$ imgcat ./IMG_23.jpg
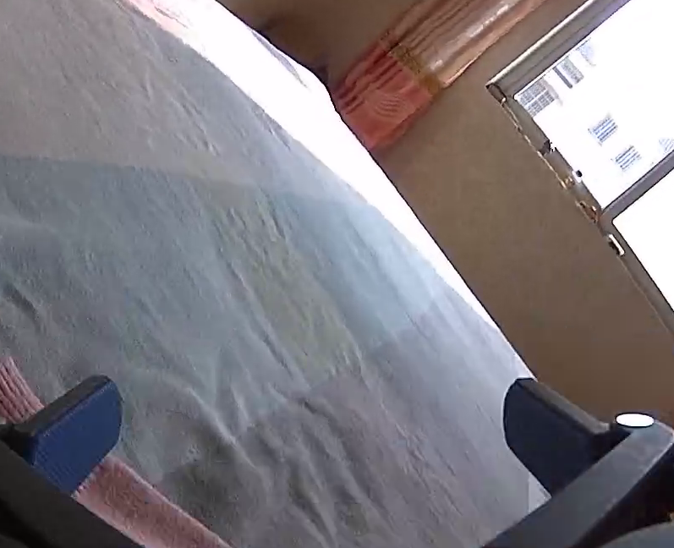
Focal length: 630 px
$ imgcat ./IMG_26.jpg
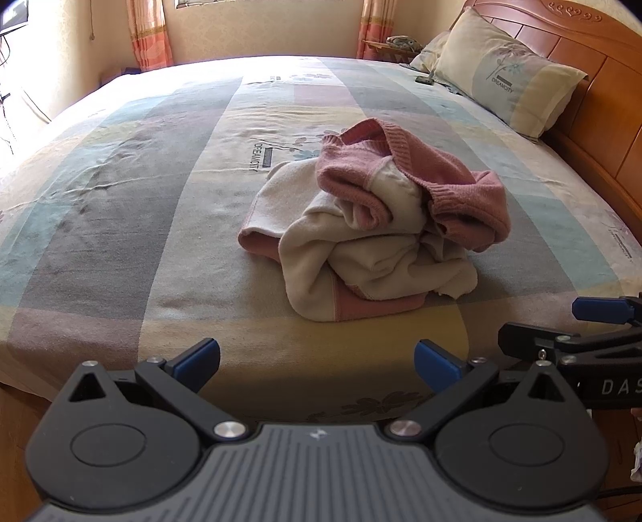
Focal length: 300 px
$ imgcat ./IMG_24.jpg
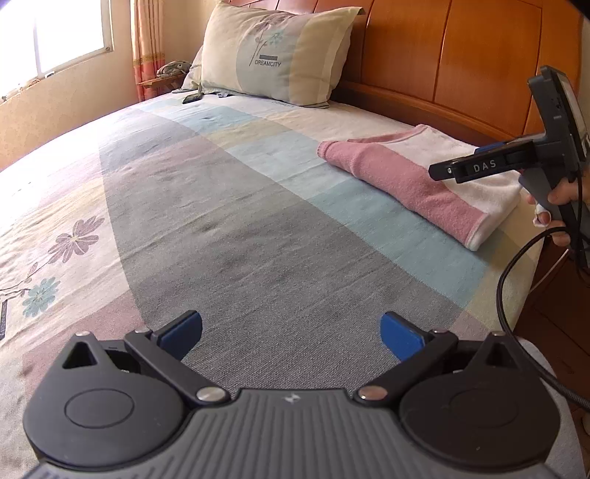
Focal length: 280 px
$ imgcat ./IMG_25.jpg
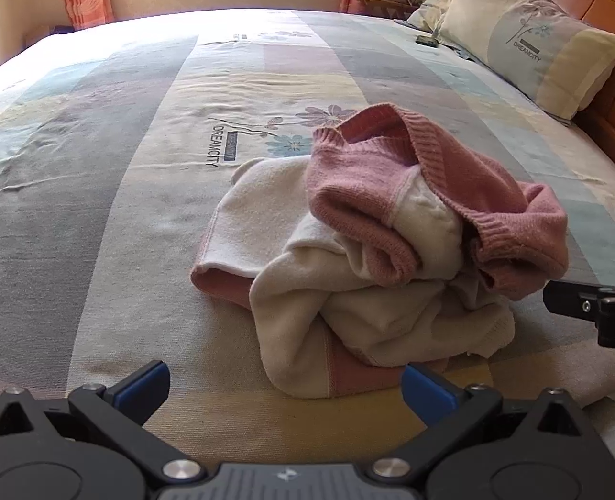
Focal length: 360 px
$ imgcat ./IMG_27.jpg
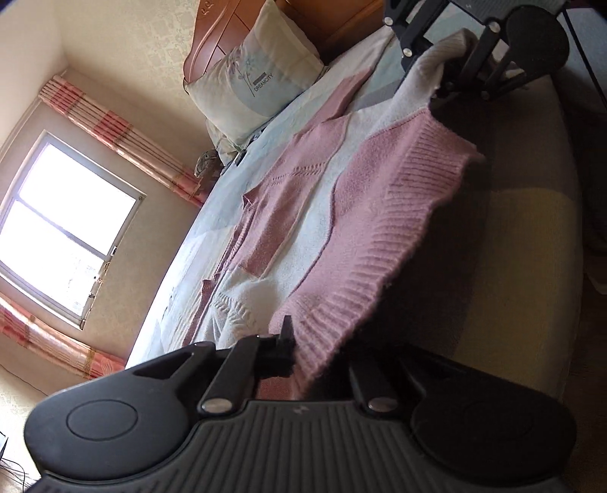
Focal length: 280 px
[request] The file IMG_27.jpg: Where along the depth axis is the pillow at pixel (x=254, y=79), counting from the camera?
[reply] 0.84 m.
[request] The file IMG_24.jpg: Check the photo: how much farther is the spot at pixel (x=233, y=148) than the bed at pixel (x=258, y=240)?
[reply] 0.18 m farther.
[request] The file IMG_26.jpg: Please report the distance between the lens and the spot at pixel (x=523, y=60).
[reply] 0.62 m, roughly.
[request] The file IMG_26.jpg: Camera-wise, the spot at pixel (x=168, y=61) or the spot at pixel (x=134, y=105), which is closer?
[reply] The spot at pixel (x=134, y=105), it seems.
